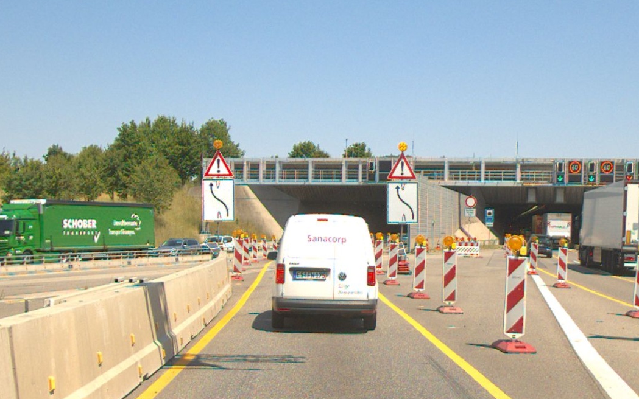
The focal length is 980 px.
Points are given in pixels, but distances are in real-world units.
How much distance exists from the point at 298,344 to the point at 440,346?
78.7 inches

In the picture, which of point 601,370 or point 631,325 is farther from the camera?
point 631,325

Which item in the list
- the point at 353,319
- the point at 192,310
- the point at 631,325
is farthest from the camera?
the point at 631,325

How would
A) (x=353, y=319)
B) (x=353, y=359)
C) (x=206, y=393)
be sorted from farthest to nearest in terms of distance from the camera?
(x=353, y=319) → (x=353, y=359) → (x=206, y=393)

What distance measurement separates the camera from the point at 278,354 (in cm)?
1261

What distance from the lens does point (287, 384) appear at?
1014 cm

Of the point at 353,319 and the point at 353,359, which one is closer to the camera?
the point at 353,359

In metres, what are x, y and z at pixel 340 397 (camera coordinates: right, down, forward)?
(0.20, 1.79, 9.24)

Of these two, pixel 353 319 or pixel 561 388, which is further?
pixel 353 319

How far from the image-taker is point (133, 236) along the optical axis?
73.6 metres

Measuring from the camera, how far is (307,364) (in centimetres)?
1159

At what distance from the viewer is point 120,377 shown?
885 cm

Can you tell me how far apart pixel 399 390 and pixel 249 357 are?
121 inches

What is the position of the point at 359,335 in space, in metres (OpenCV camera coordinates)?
(0.61, 1.98, 14.96)

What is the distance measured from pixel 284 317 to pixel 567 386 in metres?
6.48

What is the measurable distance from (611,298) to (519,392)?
56.4ft

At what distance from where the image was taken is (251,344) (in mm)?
13729

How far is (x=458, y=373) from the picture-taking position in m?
11.0

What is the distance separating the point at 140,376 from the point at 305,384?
165 cm

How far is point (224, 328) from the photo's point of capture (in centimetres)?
1587

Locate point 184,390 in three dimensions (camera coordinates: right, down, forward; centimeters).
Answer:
(-132, 177, 959)

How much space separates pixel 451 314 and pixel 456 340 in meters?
4.80

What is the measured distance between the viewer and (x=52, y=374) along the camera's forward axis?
6.83m
